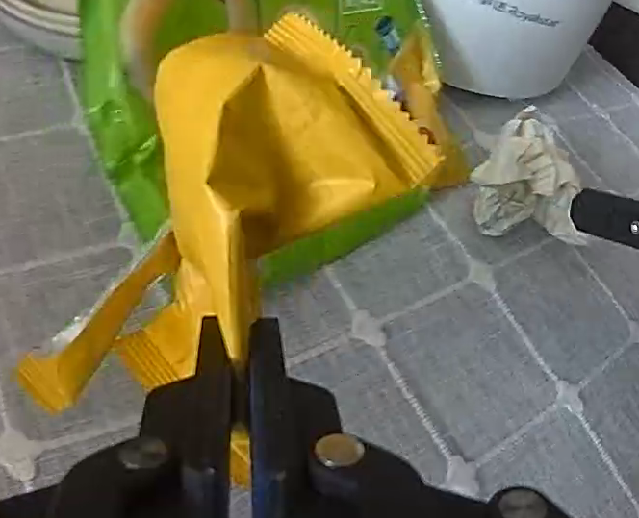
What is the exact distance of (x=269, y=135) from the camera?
10.7 cm

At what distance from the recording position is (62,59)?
278mm

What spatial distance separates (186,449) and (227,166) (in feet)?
0.16

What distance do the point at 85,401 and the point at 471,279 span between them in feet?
0.58

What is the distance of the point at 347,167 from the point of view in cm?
10.9

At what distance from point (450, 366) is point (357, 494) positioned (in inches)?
6.91

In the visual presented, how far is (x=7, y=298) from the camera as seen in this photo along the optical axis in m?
0.20

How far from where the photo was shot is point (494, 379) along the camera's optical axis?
24.1cm

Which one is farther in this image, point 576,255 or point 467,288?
point 576,255

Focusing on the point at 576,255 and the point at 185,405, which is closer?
the point at 185,405

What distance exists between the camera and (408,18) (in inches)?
10.62

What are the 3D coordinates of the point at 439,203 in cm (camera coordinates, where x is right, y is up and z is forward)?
(6.1, 2.7, 29.4)

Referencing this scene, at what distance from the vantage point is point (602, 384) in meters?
0.26

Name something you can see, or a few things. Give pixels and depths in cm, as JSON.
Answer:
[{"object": "yellow wrapper", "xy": [266, 149], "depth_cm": 10.7}, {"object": "tissue", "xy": [523, 174], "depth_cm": 26.0}]

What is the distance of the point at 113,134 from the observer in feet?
0.59

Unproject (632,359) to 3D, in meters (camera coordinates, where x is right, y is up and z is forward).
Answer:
(0.161, -0.055, 0.270)

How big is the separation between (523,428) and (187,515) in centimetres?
19.4

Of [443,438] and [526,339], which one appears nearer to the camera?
[443,438]
